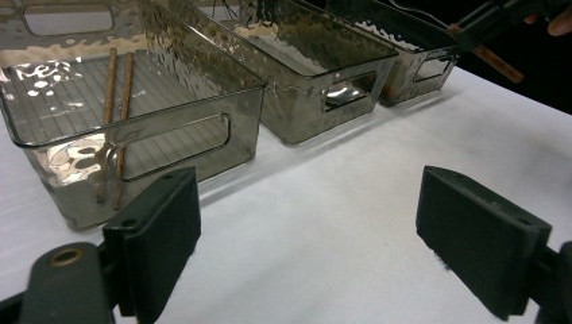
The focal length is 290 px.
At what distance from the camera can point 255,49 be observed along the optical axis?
0.889ft

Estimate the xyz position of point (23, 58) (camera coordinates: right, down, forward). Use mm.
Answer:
(-289, -114, 321)

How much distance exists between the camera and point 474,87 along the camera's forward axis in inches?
19.51

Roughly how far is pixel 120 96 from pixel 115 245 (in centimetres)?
29.5

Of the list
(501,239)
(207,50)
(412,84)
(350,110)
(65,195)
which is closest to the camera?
(501,239)

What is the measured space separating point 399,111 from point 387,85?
39 mm

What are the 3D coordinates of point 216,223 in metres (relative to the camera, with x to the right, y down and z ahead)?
(-0.051, 0.045, 0.215)

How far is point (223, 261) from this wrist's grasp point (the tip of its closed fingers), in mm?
112

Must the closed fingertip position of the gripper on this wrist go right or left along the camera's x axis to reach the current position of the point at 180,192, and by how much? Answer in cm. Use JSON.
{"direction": "left", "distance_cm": 3.9}

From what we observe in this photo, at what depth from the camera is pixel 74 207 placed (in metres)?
0.177

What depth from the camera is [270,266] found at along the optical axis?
19.7 centimetres

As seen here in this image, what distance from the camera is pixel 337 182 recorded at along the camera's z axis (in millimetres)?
268

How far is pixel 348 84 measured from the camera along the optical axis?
1.217 feet

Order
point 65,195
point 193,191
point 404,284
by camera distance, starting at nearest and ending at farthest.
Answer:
point 193,191
point 65,195
point 404,284

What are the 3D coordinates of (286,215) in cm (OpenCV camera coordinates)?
(0.1, 4.2, 23.1)

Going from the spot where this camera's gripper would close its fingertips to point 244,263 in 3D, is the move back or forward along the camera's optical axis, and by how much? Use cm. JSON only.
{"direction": "forward", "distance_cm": 8.2}

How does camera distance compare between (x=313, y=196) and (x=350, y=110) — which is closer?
(x=313, y=196)

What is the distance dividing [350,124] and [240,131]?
15.6cm

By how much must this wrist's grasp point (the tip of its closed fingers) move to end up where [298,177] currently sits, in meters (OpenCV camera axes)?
(0.002, 0.006, 0.152)

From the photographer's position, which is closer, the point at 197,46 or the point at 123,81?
the point at 197,46

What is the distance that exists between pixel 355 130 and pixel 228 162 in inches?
6.32

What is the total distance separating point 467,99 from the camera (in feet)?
1.491

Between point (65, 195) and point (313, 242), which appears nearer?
point (65, 195)

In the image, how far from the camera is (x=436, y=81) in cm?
43.1

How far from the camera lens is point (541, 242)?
6.3 cm

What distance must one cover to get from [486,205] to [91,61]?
0.423 meters

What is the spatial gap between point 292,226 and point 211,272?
0.223 feet
